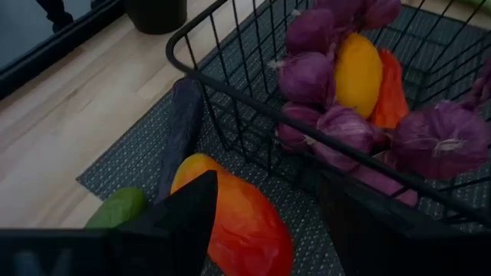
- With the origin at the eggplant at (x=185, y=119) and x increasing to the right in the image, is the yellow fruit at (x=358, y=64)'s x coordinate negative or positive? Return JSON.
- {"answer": "positive"}
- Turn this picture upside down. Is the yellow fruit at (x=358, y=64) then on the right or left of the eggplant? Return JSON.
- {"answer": "left"}
